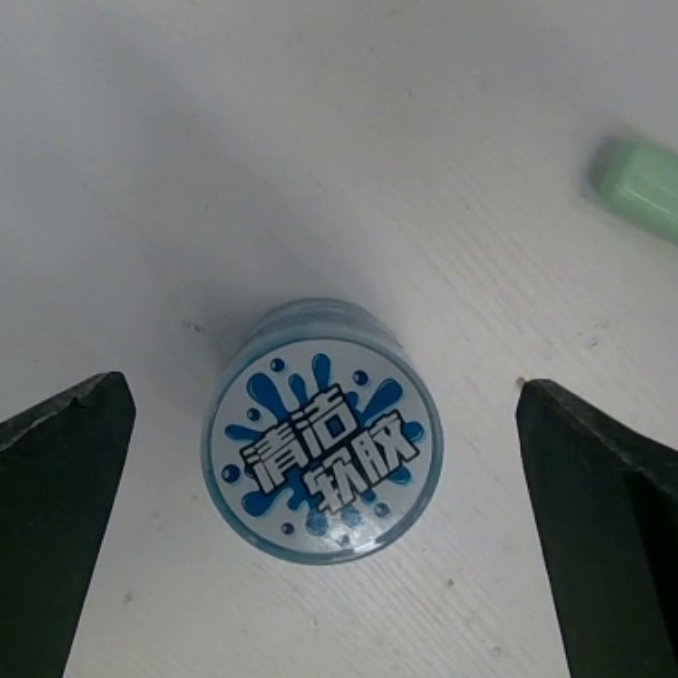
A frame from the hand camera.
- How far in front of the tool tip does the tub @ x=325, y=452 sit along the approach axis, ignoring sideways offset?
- about 0.6 cm
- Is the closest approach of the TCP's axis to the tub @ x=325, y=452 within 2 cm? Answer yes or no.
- no
